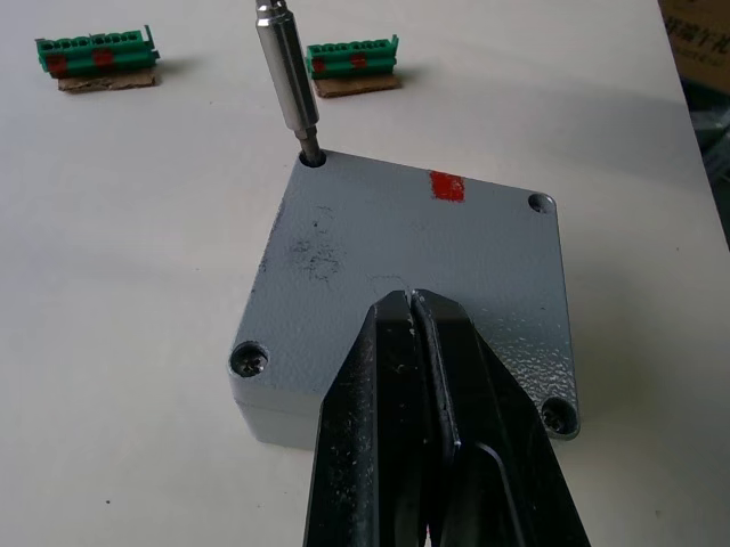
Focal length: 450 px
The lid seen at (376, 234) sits 0.120m from the camera.
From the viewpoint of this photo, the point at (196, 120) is 0.208m away.
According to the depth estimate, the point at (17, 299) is 0.154m from the camera.
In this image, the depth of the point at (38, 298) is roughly 0.155m.
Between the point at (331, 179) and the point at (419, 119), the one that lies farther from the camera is the point at (419, 119).
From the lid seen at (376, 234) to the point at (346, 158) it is 0.027m.
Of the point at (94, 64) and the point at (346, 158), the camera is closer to the point at (346, 158).
